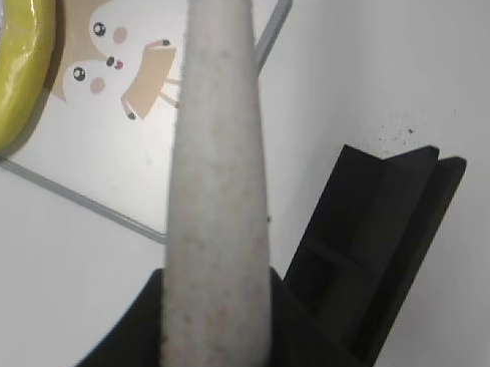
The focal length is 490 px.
gripper pushed 500 millimeters where it points... still short of the deer-print cutting board at (140, 146)?
=> no
up/down in my cam frame to face the pale grey flat knife blade at (216, 181)
=> up
Can you confirm the deer-print cutting board at (140, 146) lies to the right of the end effector?
=> no
